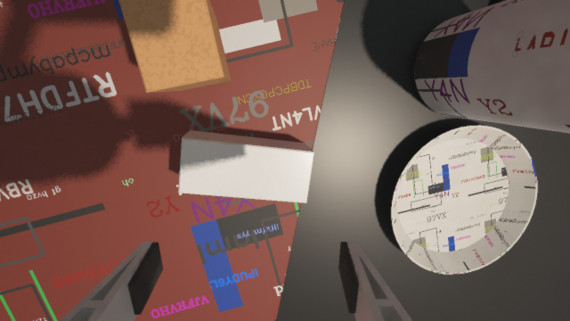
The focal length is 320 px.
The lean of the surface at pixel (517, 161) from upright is 35°.
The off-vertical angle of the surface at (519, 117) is 0°.
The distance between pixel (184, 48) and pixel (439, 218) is 8 inches.
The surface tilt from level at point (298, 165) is 0°.
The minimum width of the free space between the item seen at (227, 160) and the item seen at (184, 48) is 1 inch.
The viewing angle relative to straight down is 15°.
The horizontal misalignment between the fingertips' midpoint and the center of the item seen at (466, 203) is 6 inches.
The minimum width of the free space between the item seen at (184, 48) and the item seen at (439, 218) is 5 inches.
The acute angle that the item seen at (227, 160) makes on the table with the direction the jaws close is 7°.
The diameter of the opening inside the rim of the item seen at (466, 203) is 4 inches.
